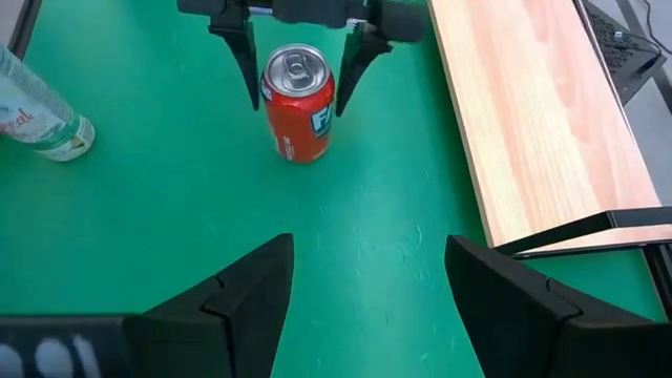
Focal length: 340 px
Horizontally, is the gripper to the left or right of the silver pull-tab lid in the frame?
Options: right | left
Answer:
right
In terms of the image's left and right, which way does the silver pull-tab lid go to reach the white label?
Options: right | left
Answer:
left
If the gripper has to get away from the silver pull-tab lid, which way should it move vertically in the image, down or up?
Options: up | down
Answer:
down
